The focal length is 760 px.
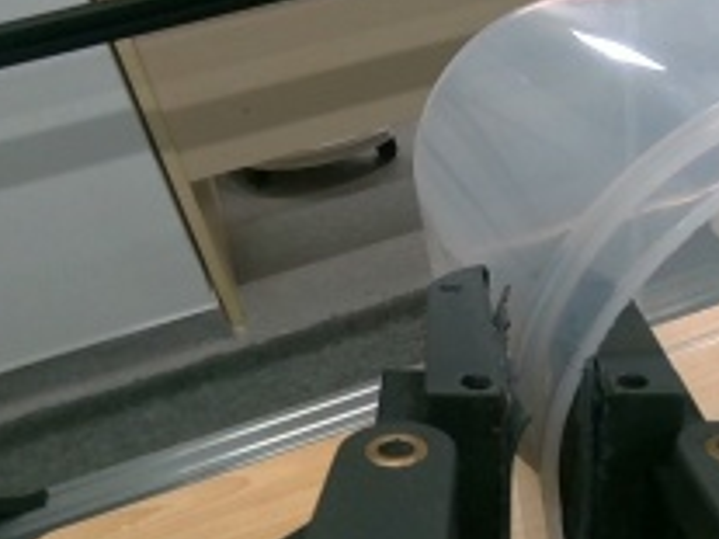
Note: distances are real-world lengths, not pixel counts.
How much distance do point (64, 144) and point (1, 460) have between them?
0.565m

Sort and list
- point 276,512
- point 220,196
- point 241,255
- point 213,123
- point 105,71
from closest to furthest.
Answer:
point 276,512 → point 105,71 → point 213,123 → point 241,255 → point 220,196

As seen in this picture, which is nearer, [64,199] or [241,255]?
[64,199]

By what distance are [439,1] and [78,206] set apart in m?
0.691

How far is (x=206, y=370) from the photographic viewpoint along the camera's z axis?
56.82 inches

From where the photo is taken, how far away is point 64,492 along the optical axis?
127.0cm

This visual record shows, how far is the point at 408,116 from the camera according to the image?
4.492 feet

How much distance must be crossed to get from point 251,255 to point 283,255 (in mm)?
75

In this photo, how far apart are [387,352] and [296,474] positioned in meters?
0.963

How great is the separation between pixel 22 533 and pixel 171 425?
273 millimetres

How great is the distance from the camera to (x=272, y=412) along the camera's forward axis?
1.327 metres

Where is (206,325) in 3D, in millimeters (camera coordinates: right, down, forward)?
(-286, 107, 1479)

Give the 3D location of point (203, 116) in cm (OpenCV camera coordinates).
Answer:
(-25.5, -25.4, 129.8)

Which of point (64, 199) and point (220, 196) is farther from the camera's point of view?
point (220, 196)

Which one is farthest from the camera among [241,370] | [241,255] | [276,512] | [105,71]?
[241,255]

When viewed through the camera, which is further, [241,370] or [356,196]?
[356,196]

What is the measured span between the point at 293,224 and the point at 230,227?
0.512 feet

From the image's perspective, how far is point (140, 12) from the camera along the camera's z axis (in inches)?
34.87

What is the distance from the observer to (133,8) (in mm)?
882

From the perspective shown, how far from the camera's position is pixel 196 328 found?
1477mm

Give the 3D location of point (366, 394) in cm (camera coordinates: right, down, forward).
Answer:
(1.5, 21.6, 130.3)

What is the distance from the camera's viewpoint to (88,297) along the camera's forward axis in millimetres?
1398

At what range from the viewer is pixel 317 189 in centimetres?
189.6
